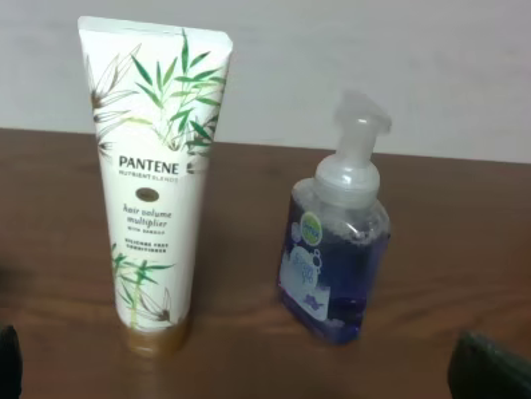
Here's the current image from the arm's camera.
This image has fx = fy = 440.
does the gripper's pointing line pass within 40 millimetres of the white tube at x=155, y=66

no

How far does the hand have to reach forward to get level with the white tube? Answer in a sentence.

The white tube is 147 millimetres ahead.

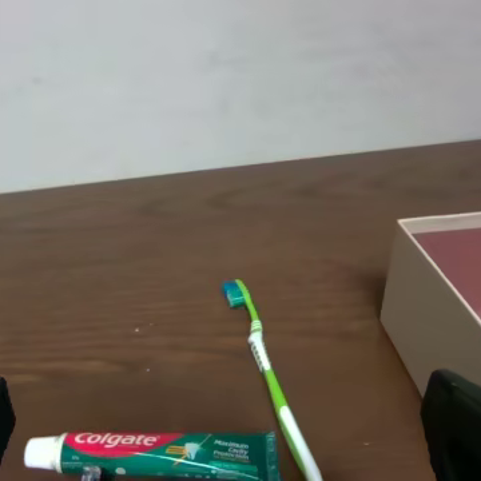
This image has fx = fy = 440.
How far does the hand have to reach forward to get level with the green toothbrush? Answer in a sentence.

The green toothbrush is 247 millimetres ahead.

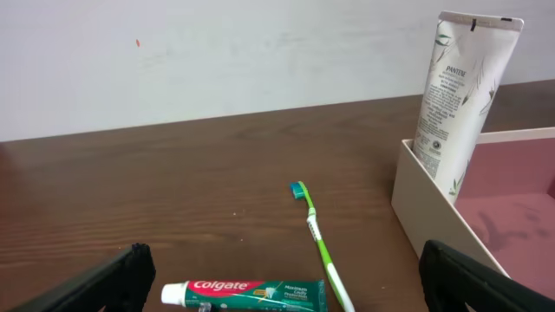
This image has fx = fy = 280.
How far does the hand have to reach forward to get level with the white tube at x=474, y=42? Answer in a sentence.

The white tube is 156 millimetres ahead.

